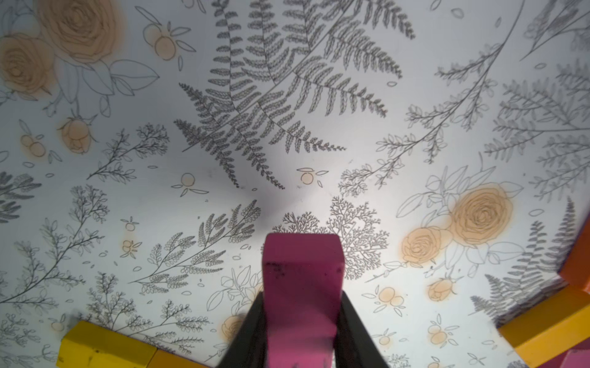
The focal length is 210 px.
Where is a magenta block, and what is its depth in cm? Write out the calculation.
Location: (302, 258)
Edge pixels: (264, 300), (340, 300)
Apparent size = 340 - 264 = 76 px
Physical size ≈ 2.8 cm
Depth = focal length × physical size / apparent size = 210 × 2.8 / 76 = 7.7 cm
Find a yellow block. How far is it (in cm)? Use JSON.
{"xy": [93, 346], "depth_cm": 14.8}
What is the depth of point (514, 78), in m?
0.112
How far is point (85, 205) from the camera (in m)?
0.131
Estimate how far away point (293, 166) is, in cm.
12.5
